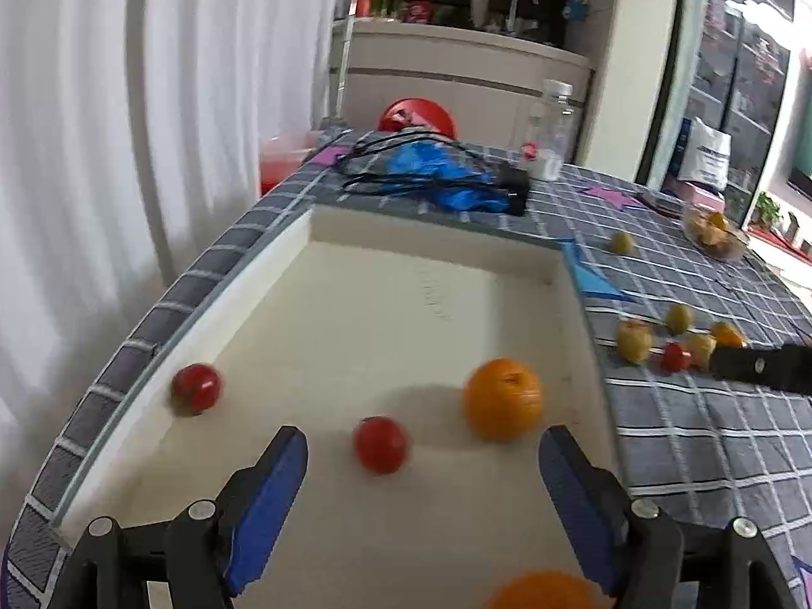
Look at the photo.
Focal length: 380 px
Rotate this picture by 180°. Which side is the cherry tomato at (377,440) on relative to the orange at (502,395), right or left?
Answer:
right
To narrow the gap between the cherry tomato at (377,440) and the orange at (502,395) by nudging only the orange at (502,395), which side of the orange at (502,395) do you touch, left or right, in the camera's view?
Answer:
right
